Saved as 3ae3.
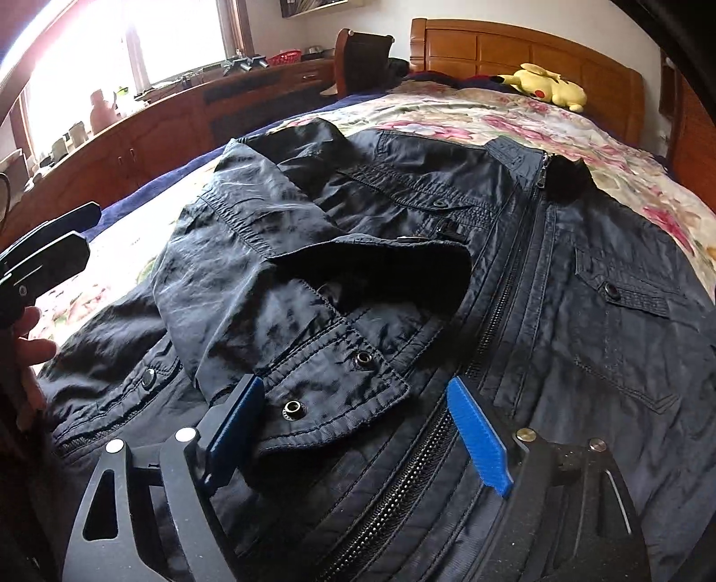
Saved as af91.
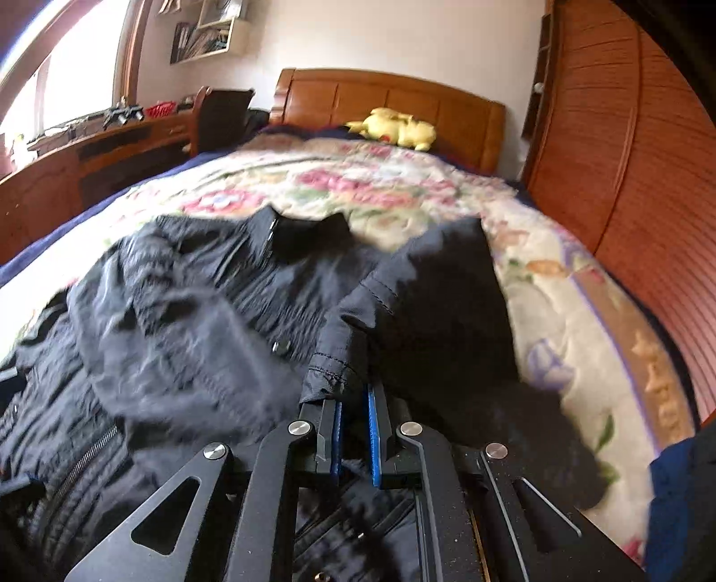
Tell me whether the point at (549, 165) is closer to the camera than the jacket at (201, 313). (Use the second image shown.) no
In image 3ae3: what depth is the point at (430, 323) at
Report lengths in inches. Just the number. 5.8
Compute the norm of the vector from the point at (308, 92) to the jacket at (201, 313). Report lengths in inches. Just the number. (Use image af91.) 70.5
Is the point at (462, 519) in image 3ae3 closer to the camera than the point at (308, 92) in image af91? yes
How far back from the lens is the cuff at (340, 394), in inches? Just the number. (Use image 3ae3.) 4.4
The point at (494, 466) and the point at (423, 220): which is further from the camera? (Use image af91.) point at (423, 220)
